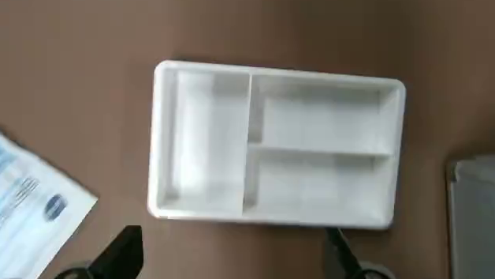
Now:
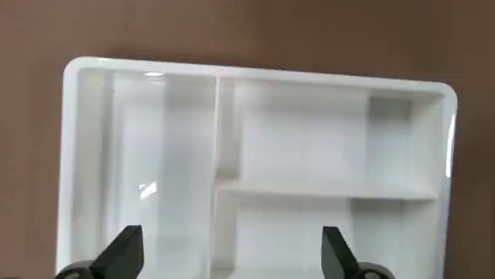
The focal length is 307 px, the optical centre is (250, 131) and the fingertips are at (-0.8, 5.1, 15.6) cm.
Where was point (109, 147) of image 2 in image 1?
[176, 120]
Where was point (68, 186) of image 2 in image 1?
[157, 150]
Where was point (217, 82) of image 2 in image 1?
[250, 78]
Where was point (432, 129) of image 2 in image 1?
[391, 109]
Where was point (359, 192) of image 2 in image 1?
[342, 150]
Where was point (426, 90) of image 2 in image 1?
[386, 84]
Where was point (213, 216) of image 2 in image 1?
[244, 166]
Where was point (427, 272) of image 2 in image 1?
[385, 203]
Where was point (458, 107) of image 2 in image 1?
[406, 96]
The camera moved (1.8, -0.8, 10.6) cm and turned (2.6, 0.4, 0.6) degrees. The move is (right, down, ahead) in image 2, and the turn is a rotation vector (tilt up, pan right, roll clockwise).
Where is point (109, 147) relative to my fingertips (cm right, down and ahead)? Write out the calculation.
Match in image 1: (176, 120)
Lens distortion: small
Without the rotation = (176, 120) rotated by (-2.6, -0.4, -0.6) degrees = (174, 135)
Shift in x = 174 - 109 = 65 px
Pixels from centre = 174 - 250 = -76 px
Depth = (focal length * move right - pixels from centre * move ahead) / shift = (307 * 1.8 - (-76) * 10.6) / 65 = (552.6 - (-805.6)) / 65 = 1358.2 / 65 = 20.9 cm
Right of the camera = (x - centre x) * depth / focal length = (109 - 250) * 20.9 / 307 = -9.6 cm
Down from the camera = (y - centre y) * depth / focal length = (147 - 131) * 20.9 / 307 = 1.1 cm
From the fingertips = (right, down, depth) - fingertips = (-9.6, 1.1, 20.9) - (-0.8, 5.1, 15.6) = (-8.8, -4.0, 5.3) cm
Between the fingers? no
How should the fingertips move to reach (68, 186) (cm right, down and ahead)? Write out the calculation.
Match in image 1: (157, 150)
Lens distortion: small
Without the rotation = (157, 150) rotated by (-2.6, -0.4, -0.6) degrees = (155, 165)
Shift in x = 155 - 68 = 87 px
Pixels from centre = 155 - 250 = -95 px
Depth = (focal length * move right - pixels from centre * move ahead) / shift = (307 * 1.8 - (-95) * 10.6) / 87 = (552.6 - (-1007)) / 87 = 1559.6 / 87 = 17.9 cm
Right of the camera: about -10.8 cm
Down from the camera: about 3.3 cm
From the fingertips = (right, down, depth) - fingertips = (-10.8, 3.3, 17.9) - (-0.8, 5.1, 15.6) = (-10.0, -1.8, 2.3) cm
Between the fingers? no
